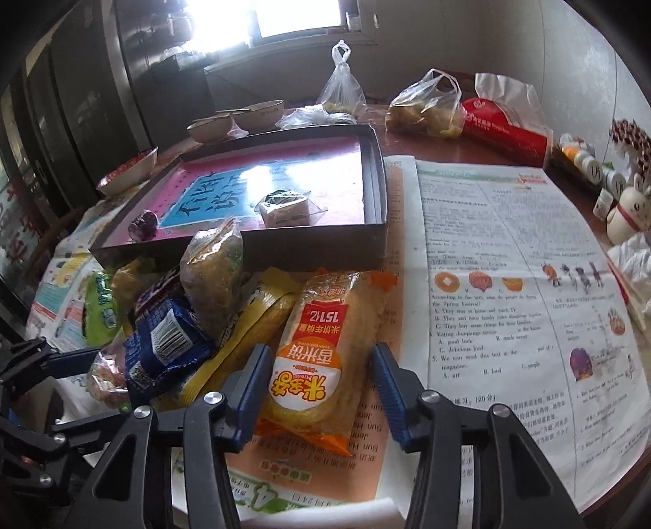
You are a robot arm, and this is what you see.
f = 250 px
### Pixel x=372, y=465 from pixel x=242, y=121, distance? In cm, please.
It comes to 55.6cm.

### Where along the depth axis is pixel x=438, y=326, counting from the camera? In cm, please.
Its depth is about 13.6cm.

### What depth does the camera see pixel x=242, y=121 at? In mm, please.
Estimated at 410mm.

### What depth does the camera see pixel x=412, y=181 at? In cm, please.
Maybe 23.4cm.

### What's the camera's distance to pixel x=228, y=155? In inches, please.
Estimated at 12.6in.

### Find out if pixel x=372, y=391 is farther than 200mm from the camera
No.

